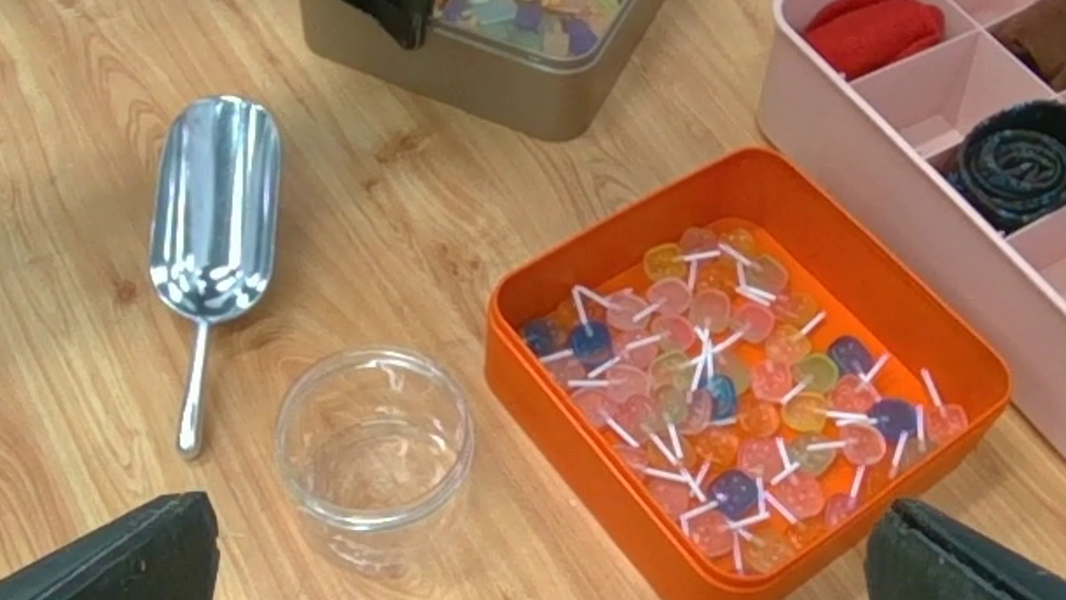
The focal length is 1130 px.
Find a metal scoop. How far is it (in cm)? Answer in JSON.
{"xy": [224, 142], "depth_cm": 54.4}
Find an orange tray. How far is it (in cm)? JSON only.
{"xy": [752, 191], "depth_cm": 59.9}
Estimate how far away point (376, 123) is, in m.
0.644
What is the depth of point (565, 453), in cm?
51.7
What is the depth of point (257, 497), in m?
0.517
